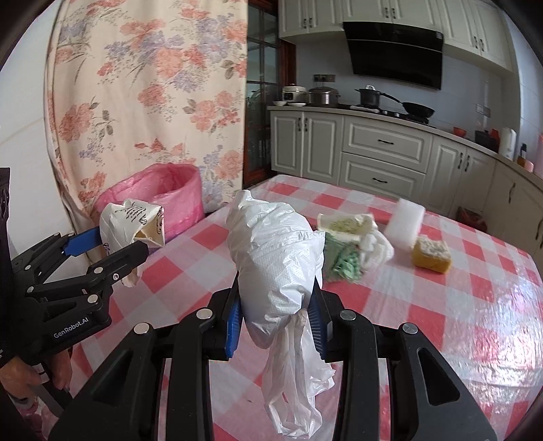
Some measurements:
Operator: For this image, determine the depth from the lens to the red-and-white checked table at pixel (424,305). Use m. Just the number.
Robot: 0.200
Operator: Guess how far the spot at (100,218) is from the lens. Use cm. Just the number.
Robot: 14.7
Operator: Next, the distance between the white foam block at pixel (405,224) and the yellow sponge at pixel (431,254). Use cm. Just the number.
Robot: 6.9
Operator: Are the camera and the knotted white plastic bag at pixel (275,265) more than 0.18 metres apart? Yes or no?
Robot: no
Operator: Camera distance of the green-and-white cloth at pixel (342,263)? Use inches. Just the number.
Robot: 9.3
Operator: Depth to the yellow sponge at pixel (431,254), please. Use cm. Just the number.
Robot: 24.0
